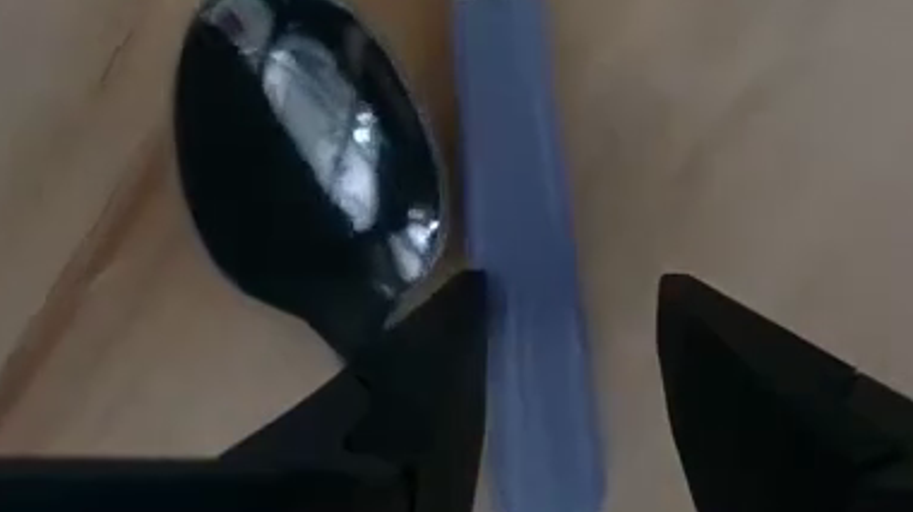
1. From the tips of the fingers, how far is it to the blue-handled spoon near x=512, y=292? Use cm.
1.1
